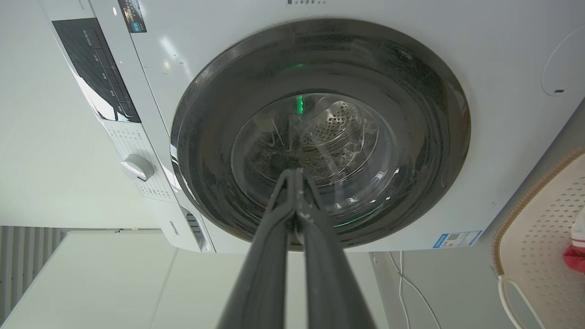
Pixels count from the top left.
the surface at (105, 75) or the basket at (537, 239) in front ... The surface at (105, 75)
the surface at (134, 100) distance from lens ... 364 millimeters
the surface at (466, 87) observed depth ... 350 millimeters
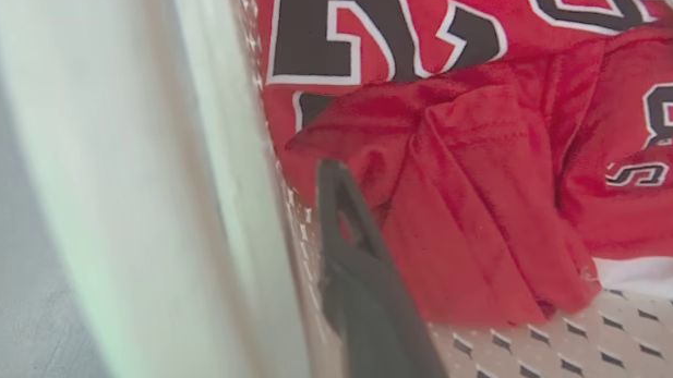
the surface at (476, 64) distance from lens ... 195 millimeters
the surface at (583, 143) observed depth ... 197 millimeters
